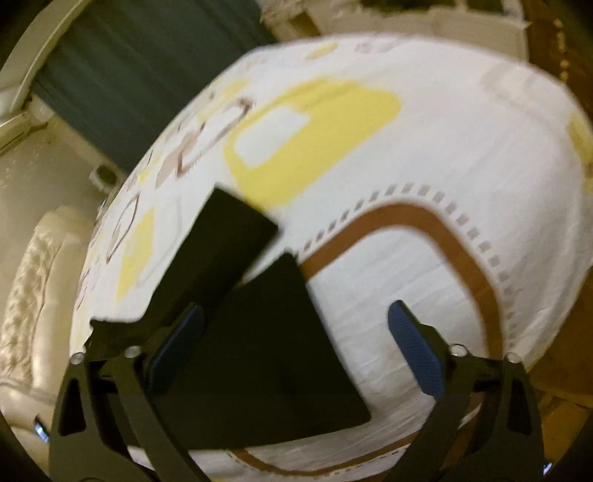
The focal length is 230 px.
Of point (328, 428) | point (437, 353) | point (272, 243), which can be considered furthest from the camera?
point (272, 243)

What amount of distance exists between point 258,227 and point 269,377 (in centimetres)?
12.0

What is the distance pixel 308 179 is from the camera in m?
0.20

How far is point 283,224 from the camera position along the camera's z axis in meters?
0.19

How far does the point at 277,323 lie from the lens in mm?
149

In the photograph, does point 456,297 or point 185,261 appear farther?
point 185,261

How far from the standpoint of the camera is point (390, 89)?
0.666 feet

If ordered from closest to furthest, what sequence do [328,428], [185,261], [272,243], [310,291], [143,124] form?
[328,428] < [310,291] < [272,243] < [185,261] < [143,124]

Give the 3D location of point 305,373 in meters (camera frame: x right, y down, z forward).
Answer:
(0.006, 0.078, 0.118)

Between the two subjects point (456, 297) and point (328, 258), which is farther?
point (328, 258)

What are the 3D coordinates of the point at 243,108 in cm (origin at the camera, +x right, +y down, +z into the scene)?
(-10.7, -26.6, 40.0)

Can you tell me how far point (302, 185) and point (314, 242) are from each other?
62 millimetres

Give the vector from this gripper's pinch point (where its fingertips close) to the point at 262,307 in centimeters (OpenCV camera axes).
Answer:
(-2.6, 1.4, 3.3)

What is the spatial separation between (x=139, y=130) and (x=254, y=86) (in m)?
2.63

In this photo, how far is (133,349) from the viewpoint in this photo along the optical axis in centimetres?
6.0

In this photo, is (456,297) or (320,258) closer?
(456,297)

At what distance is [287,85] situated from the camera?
350mm

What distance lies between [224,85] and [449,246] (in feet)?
3.01

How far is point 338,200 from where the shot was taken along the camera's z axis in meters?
0.17

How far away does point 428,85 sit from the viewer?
0.17 metres

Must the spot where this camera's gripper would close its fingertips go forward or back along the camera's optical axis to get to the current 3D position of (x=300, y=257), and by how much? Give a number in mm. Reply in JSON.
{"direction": "forward", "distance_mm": 38}

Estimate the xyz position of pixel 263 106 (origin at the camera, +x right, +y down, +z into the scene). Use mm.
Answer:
(-57, -235, 351)

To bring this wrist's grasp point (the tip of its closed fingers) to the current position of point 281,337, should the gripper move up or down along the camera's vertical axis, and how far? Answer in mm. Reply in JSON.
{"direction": "down", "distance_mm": 27}

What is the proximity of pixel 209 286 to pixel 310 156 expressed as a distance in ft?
0.52

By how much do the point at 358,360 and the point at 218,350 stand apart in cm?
10.7

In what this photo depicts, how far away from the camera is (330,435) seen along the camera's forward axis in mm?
97

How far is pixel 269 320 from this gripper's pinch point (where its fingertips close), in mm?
38
